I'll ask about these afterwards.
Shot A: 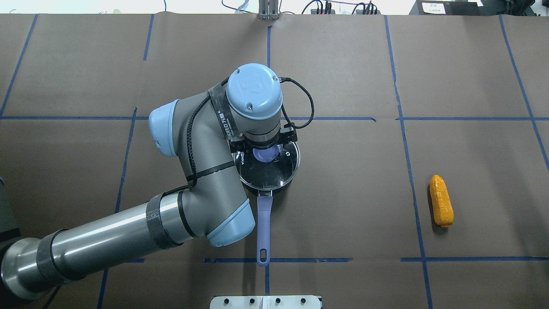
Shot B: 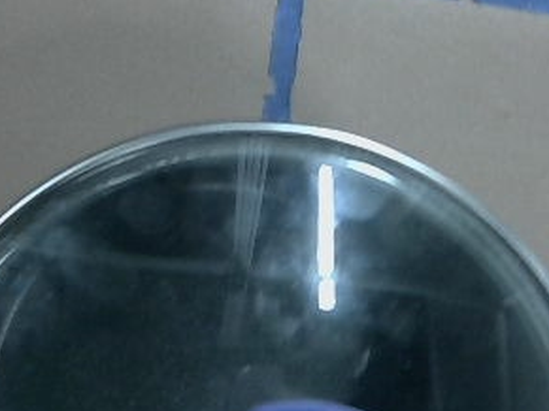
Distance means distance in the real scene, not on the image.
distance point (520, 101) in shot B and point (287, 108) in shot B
7.8cm

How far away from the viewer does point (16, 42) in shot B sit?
27.8cm

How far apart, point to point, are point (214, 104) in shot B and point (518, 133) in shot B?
10.1cm

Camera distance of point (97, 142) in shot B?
28.0cm

